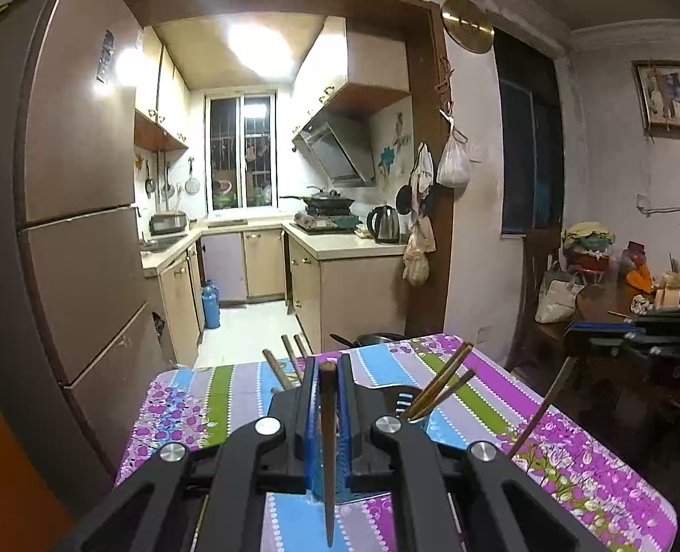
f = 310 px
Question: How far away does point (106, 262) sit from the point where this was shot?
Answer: approximately 0.66 metres

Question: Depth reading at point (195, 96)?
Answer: approximately 2.62 metres

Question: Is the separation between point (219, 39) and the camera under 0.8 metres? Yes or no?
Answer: no

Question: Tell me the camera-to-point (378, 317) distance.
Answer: approximately 1.73 metres

